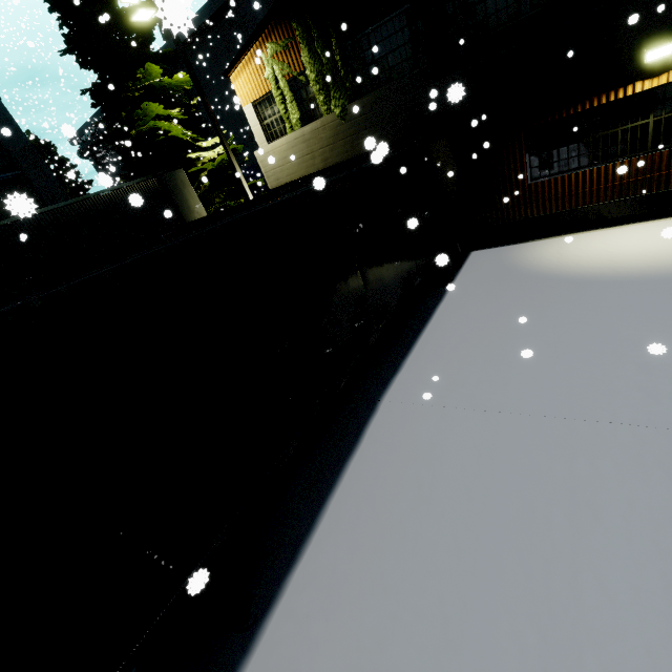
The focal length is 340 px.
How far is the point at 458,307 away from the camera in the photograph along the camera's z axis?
27.6 feet

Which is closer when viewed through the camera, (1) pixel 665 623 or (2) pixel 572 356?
(1) pixel 665 623

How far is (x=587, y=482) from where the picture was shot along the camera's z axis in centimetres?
375

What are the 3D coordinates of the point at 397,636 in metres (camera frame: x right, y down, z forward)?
(0.59, 2.88, 3.22)

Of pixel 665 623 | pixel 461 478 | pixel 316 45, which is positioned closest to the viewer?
pixel 665 623

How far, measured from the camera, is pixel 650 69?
786 centimetres

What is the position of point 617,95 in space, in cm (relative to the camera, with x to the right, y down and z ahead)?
(698, -597, 832)

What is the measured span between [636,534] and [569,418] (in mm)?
1512

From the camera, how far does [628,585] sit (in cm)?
294

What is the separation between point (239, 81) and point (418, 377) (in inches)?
511

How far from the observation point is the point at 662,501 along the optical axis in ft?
11.0

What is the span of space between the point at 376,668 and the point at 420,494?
1.76 m

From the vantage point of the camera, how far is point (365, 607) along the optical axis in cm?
350

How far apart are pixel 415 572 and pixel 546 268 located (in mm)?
8218

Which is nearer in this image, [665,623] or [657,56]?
[665,623]

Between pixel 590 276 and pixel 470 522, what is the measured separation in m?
6.73

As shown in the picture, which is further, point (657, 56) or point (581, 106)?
point (581, 106)

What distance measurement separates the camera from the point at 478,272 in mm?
10047

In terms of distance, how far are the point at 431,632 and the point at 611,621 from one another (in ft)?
4.94

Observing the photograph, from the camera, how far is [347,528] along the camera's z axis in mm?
4289

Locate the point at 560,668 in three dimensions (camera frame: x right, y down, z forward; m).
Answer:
(1.79, 2.66, 2.69)

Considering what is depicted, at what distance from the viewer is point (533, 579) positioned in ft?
10.5

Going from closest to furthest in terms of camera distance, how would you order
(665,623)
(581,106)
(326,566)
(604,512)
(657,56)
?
(665,623) < (604,512) < (326,566) < (657,56) < (581,106)
